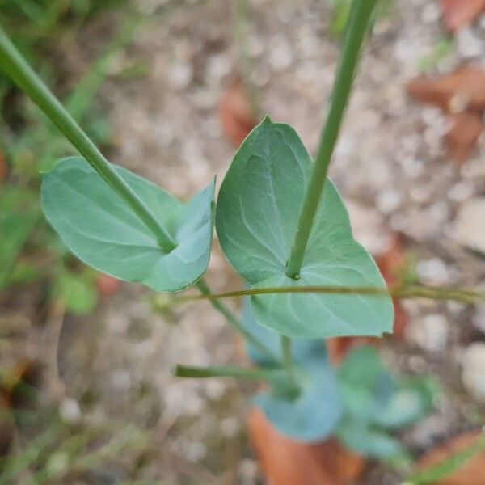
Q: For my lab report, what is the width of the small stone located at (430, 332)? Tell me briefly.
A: About 1.1 cm across.
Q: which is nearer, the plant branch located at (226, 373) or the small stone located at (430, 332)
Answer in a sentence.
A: The plant branch is closer.
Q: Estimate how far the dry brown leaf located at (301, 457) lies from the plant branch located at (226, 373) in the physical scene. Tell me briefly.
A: Estimated: 9.5 cm.
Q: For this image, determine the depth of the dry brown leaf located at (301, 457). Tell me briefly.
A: Approximately 27.8 cm.
